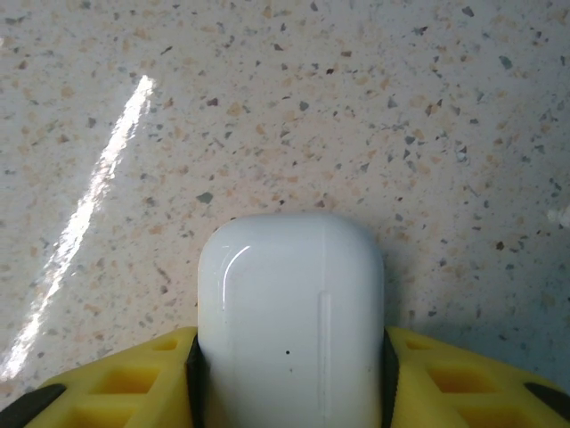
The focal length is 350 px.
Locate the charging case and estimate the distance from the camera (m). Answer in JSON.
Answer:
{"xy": [290, 312], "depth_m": 0.075}

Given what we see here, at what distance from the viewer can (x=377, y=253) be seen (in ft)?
0.263

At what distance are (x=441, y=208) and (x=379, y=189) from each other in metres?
0.019

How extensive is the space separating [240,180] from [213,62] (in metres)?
0.036

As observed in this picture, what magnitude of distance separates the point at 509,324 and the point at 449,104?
66 mm

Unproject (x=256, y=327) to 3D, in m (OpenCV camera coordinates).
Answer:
(-0.007, 0.024, 0.075)

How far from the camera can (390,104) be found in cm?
10.1

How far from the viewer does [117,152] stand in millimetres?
100

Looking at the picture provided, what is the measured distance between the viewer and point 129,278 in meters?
0.099

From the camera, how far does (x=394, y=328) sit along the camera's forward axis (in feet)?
0.289

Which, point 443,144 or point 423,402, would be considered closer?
point 423,402

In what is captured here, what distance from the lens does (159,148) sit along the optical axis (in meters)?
0.101

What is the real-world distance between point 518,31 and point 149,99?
11.1 centimetres

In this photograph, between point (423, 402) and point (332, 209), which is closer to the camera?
point (423, 402)

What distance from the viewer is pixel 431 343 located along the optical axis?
7.9cm

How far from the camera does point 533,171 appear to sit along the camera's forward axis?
0.101 meters

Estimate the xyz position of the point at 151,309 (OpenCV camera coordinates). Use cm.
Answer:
(-3.8, 2.6, 9.8)
